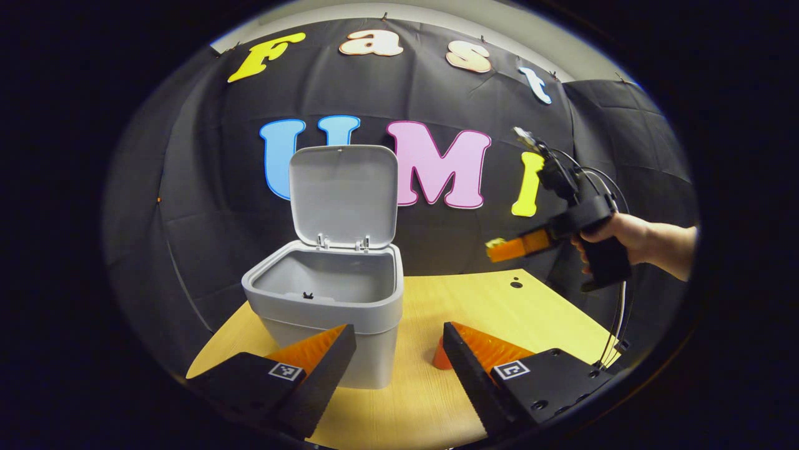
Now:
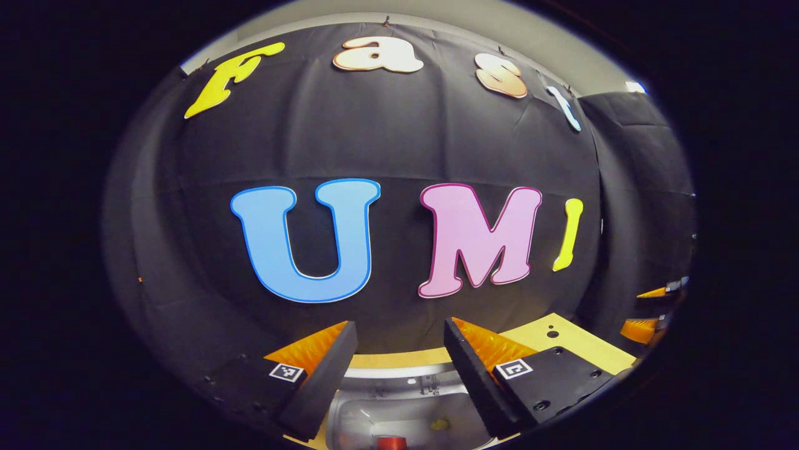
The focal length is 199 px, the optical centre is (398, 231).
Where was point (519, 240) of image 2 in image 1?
[469, 171]
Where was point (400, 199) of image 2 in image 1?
[373, 129]
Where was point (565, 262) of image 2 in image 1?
[528, 211]
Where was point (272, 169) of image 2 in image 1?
[292, 109]
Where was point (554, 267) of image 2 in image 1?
[513, 211]
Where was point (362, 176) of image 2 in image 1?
[349, 114]
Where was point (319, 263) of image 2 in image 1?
hidden
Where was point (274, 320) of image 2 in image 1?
[270, 221]
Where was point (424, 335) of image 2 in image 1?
hidden
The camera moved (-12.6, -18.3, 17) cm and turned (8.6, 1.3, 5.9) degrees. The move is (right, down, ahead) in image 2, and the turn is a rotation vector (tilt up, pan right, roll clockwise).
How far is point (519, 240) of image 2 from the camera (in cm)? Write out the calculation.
Same point in image 1: (469, 171)
Lens distortion: too large to triangulate
Estimated depth ~ 47.6 cm
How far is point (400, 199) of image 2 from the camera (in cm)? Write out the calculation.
Same point in image 1: (373, 129)
Lens distortion: too large to triangulate
Estimated depth ~ 39.8 cm
